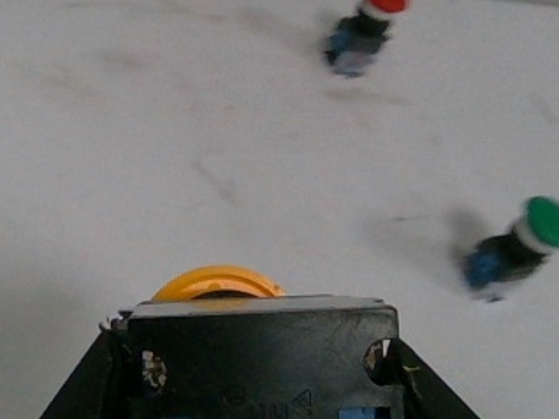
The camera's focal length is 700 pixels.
Operator: Please report the distance between the lens and the surface at (239, 347).
Robot: It's roughly 85 millimetres from the lens.
Operator: The surface at (545, 155) is how far from the camera?
Robot: Looks like 642 millimetres.
Operator: The surface at (354, 217) is how far from the camera?
Robot: Its depth is about 499 millimetres.
Operator: Estimate the real-world distance between the surface at (545, 155) and the surface at (269, 203).
Robot: Straight line: 293 millimetres.
Operator: Find the depth of the surface at (13, 300).
Robot: Roughly 352 millimetres from the viewpoint.
Operator: Is the distance from the camera to the surface at (389, 108) greater than the distance to the surface at (204, 238)? Write 1 for yes and 0 for no.
Robot: 1
Operator: Depth to the surface at (269, 203), please.
Robot: Its depth is about 473 millimetres.
Operator: What distance is there between the surface at (239, 347) and the surface at (204, 238)?
Robot: It's about 349 millimetres.
